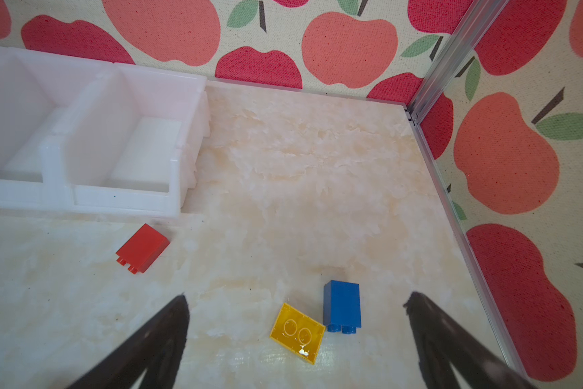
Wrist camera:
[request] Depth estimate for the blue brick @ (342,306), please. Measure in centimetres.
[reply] The depth is 23 cm.
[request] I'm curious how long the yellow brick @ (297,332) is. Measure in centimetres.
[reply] It measures roughly 5 cm.
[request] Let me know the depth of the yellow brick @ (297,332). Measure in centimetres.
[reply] Estimated at 22 cm.
